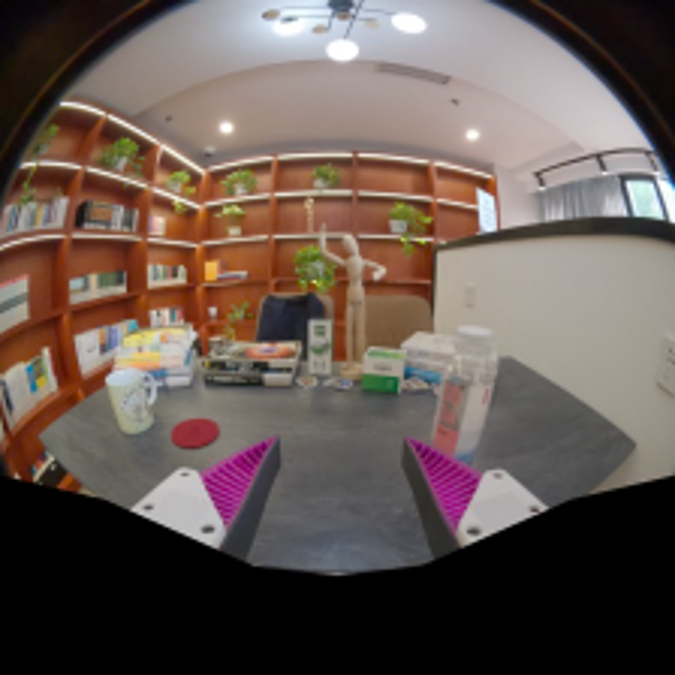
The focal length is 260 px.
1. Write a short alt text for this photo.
Robot gripper facing a desk, with bookshelves behind
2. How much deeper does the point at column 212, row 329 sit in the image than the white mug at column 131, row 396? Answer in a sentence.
The point at column 212, row 329 sits deeper in the scene than the white mug at column 131, row 396, by 2.37 m.
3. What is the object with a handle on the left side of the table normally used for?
Drinking hot or cold drinks
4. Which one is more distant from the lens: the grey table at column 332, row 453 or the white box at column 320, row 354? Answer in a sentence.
Between the grey table at column 332, row 453 and the white box at column 320, row 354, the one lying at greater depth is the white box.
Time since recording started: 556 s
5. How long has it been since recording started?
556 s
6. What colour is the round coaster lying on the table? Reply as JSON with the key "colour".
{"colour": "red"}
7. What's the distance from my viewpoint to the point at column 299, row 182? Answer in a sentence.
Relative to the camera, the point at column 299, row 182 sits at a depth of 2.29 m.
